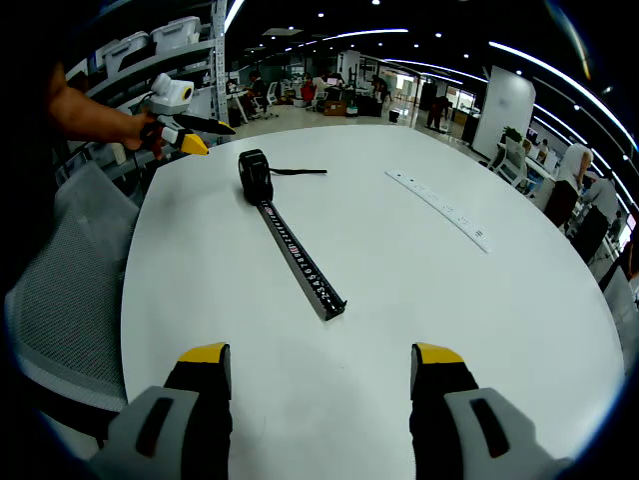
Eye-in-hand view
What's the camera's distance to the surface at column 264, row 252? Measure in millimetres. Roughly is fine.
276

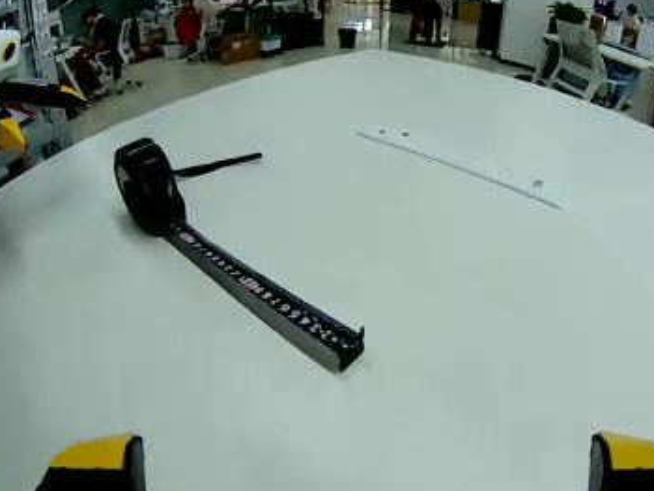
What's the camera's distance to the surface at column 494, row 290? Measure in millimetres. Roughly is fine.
296

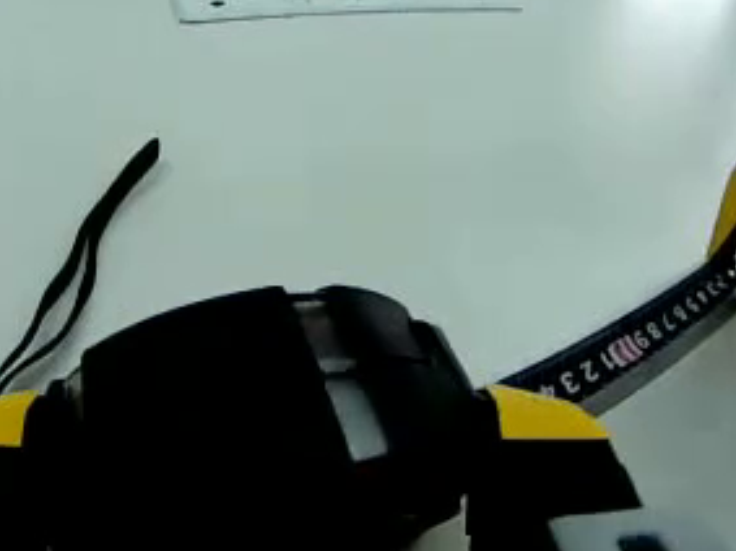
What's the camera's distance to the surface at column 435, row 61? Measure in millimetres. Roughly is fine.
324

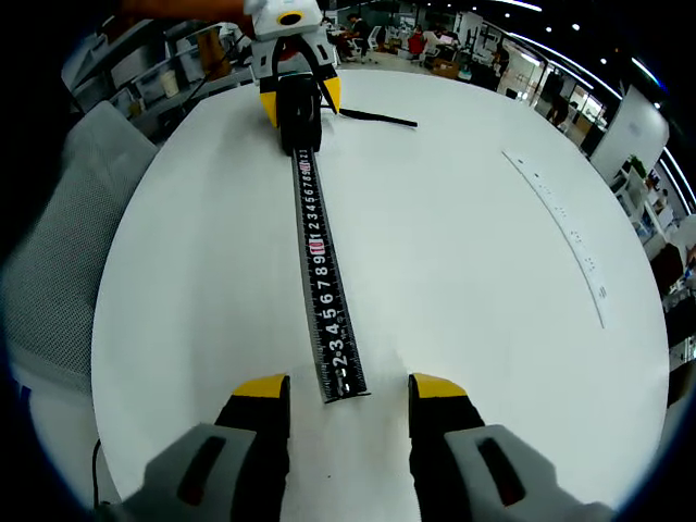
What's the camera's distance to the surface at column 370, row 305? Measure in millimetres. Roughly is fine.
151

